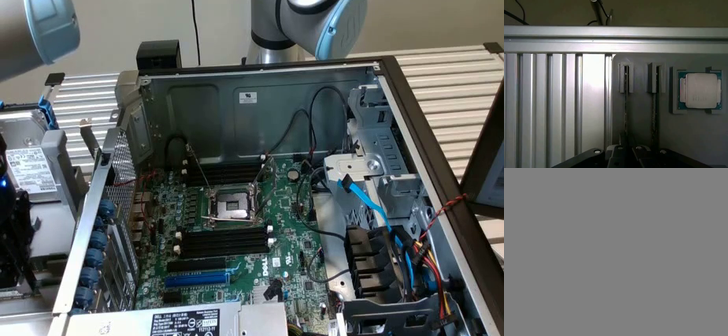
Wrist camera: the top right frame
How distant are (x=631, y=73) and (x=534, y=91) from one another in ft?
0.438

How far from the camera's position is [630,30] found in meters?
0.185

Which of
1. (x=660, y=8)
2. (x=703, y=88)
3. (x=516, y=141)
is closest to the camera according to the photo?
(x=703, y=88)

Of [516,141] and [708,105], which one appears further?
[516,141]

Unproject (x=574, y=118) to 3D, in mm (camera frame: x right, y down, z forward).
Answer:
(-56, 44, 185)

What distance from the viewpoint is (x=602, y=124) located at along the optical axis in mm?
184

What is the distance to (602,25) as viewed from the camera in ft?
1.692

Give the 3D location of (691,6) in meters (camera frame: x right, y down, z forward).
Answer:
(0.593, -0.615, 1.062)

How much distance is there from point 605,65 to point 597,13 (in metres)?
0.312

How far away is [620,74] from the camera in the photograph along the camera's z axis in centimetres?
15.7

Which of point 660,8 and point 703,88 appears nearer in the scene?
point 703,88

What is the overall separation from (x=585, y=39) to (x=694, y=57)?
146 millimetres

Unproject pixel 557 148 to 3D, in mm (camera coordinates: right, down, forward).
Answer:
(-78, 84, 184)

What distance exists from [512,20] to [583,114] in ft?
4.111

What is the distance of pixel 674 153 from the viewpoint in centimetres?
9.7

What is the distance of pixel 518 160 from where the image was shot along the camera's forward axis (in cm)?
18.3

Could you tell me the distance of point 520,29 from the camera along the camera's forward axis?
0.605ft

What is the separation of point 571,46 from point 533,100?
9.0 centimetres

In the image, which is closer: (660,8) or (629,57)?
(629,57)

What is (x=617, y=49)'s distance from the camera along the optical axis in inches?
7.29

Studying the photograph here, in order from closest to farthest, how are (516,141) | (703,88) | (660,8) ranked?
(703,88), (516,141), (660,8)

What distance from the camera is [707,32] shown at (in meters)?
0.185

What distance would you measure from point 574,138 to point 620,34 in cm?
15.3
